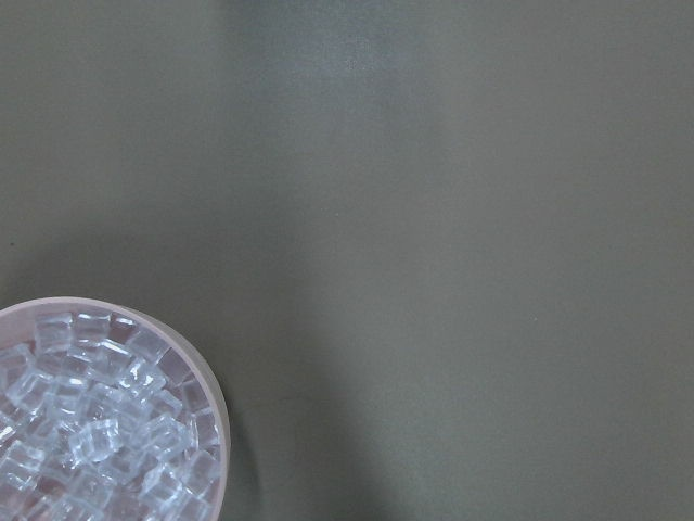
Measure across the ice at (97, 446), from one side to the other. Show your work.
Physical size ≈ 2.5 cm
Edges: (90, 424), (102, 459)
Size in the image = sqrt((102 - 90)^2 + (459 - 424)^2) = 37 px
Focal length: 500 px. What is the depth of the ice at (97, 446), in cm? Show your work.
Distance from the camera = focal length * physical size / size in the image = 500 * 2.5 / 37 = 33.8 cm
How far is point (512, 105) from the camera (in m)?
0.391
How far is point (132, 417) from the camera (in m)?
0.340
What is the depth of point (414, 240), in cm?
39.3
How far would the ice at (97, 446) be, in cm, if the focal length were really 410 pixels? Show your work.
Distance from the camera = focal length * physical size / size in the image = 410 * 2.5 / 37 = 27.7 cm
